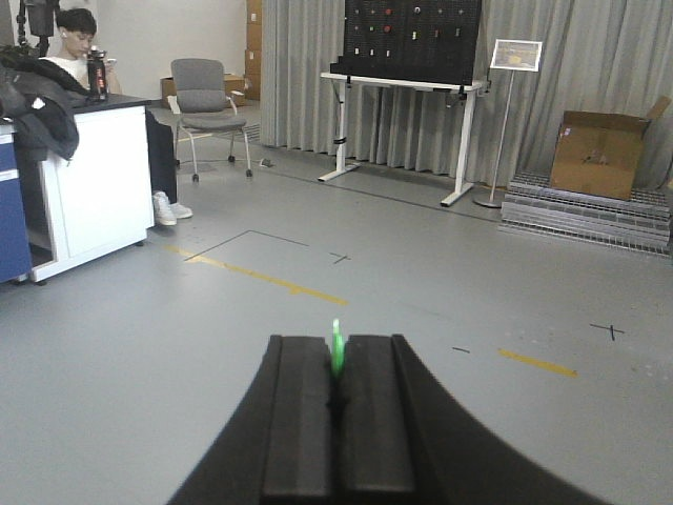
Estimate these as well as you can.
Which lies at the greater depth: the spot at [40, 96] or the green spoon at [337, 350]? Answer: the spot at [40, 96]
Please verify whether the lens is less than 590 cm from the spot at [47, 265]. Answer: yep
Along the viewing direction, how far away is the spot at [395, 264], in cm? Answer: 279.3 cm
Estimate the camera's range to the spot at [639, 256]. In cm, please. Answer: 310.1 cm
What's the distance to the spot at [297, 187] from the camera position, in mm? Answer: 4036 mm
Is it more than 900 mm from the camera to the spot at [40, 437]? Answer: yep
